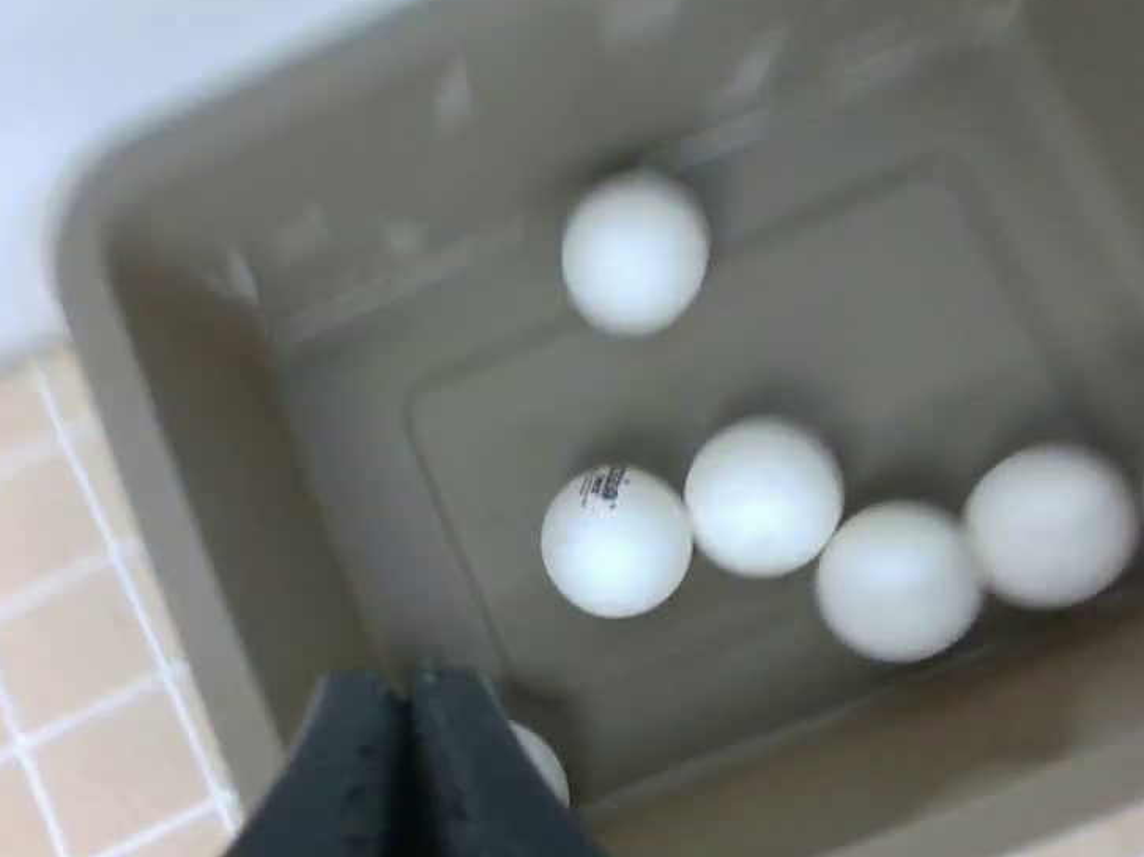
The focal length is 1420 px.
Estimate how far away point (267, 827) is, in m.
0.089
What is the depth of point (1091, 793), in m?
0.303
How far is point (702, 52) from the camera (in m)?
0.381
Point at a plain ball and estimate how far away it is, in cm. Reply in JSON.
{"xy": [635, 241], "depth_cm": 39.2}
